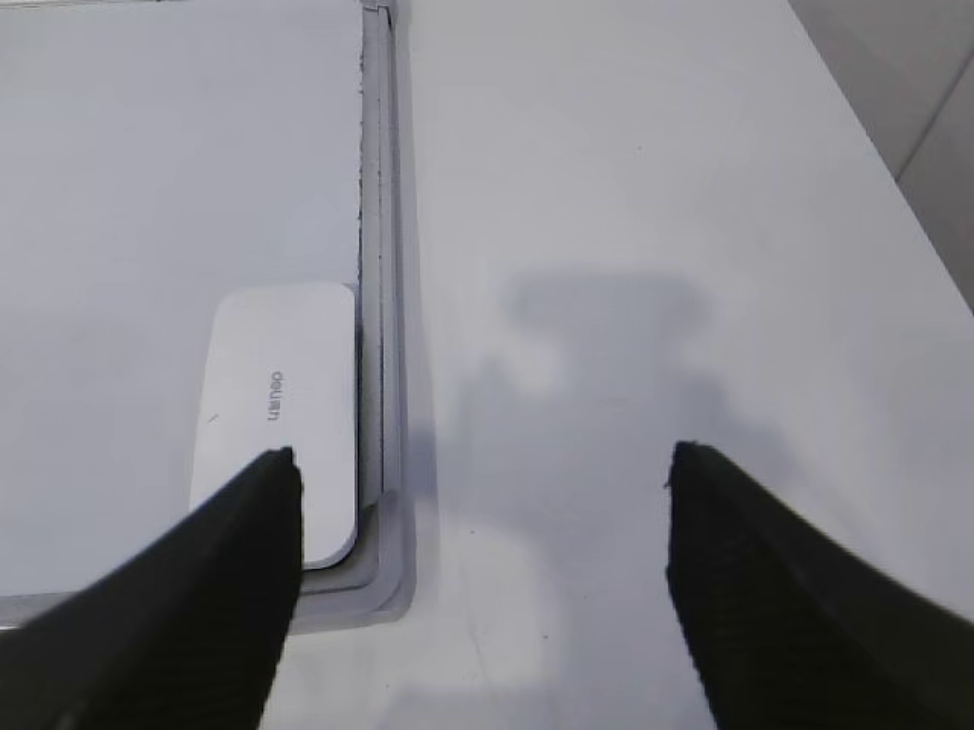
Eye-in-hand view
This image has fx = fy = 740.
Does the white eraser appear on the left or right relative to the tool tip? Answer: left
How far away along the pointing direction is the white eraser from the gripper fingertips (metres)? Answer: 0.169
